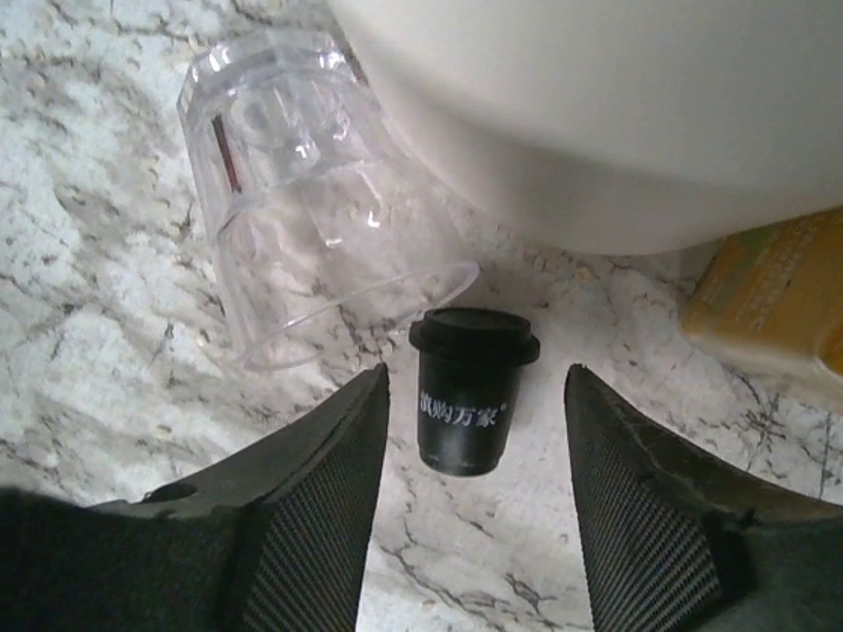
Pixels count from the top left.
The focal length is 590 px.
the small orange bottle sideways correction - Right 0.069 metres
